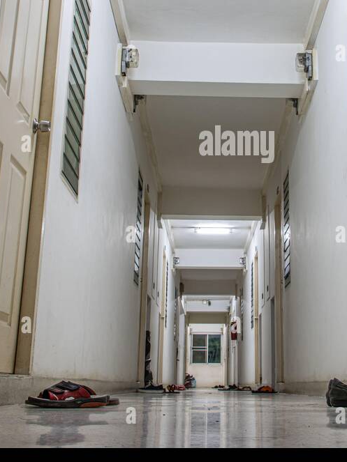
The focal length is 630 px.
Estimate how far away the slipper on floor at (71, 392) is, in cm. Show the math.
Endpoints: (26, 399), (118, 399)
Real size ≈ 40.7 cm
Size in pixels = 118 - 26 = 92 px
Depth = focal length × real size / size in pixels = 630 × 40.7 / 92 = 278.7 cm
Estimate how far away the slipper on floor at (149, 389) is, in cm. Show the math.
Endpoints: (137, 389), (165, 389)
Real size ≈ 35.1 cm
Size in pixels = 165 - 137 = 28 px
Depth = focal length × real size / size in pixels = 630 × 35.1 / 28 = 789.8 cm
